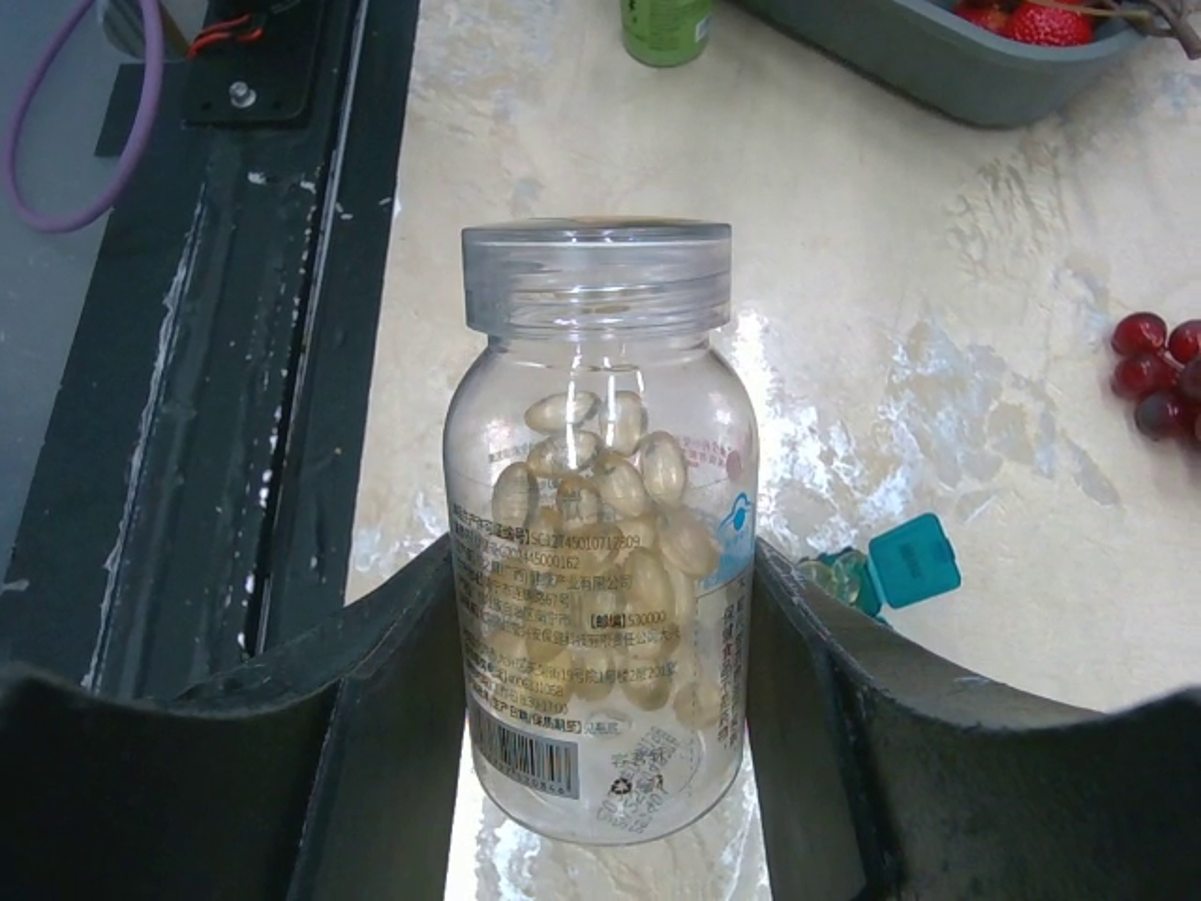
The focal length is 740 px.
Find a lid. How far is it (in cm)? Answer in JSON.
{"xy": [573, 280], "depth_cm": 9.3}
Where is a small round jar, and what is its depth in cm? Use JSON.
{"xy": [603, 442], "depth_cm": 9.8}
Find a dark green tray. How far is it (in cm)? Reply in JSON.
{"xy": [986, 79], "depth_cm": 34.5}
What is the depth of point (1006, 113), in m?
0.364
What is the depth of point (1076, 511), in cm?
31.7
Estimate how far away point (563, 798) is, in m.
0.113
